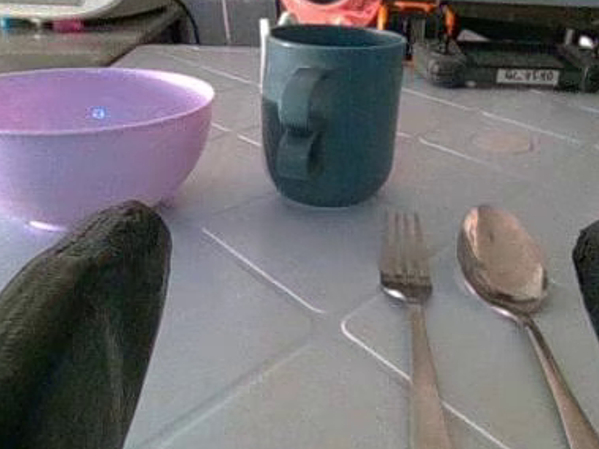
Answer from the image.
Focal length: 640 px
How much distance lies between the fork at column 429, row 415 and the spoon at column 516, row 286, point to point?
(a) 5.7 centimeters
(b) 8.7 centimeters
(b)
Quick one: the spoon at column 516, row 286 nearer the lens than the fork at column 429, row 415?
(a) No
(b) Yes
(a)
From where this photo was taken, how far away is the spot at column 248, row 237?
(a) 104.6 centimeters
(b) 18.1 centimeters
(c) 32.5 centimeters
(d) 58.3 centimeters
(c)
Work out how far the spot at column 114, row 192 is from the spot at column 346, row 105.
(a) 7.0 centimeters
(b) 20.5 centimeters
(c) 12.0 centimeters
(c)
